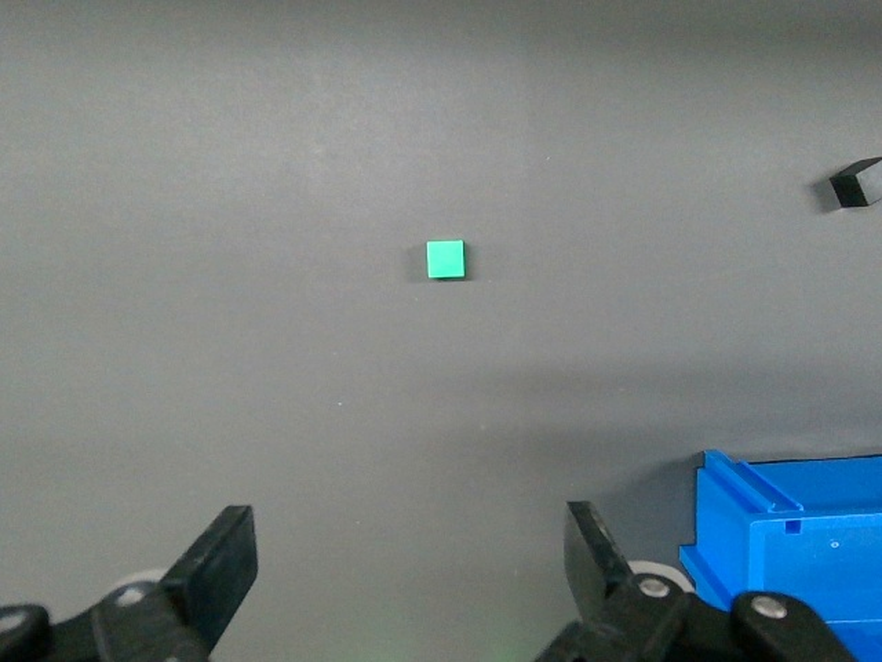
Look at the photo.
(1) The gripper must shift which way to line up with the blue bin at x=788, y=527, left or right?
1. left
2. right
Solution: 2
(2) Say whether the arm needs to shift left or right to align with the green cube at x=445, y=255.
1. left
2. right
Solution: 2
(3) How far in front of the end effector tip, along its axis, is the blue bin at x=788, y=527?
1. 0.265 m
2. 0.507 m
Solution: 1
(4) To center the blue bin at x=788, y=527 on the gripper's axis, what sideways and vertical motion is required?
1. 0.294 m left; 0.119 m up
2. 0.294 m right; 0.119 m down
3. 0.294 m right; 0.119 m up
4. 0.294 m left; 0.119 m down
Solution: 2
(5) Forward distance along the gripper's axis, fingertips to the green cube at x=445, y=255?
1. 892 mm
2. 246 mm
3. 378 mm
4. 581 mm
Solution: 3
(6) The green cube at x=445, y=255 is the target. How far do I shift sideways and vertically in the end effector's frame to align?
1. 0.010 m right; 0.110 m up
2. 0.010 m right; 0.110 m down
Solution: 1
